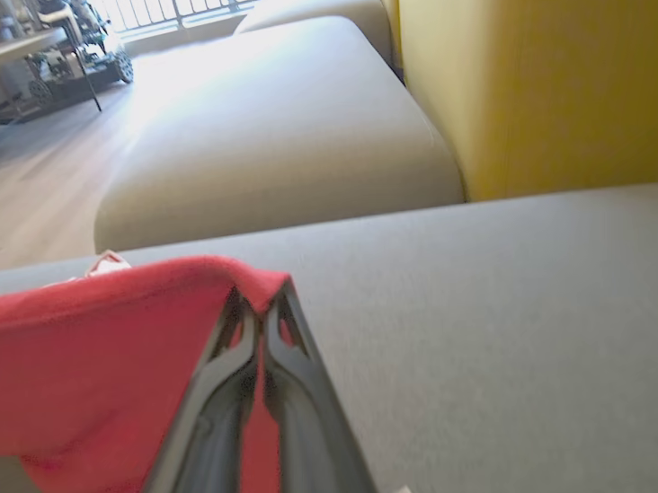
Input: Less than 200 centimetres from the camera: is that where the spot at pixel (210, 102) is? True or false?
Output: true
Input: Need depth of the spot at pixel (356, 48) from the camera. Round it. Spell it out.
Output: one hundred six centimetres
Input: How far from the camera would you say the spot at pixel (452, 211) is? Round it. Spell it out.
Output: forty-three centimetres
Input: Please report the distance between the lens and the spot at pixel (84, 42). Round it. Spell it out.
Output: two hundred sixty-four centimetres
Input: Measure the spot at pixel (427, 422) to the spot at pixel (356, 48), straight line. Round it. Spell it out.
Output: ninety-eight centimetres
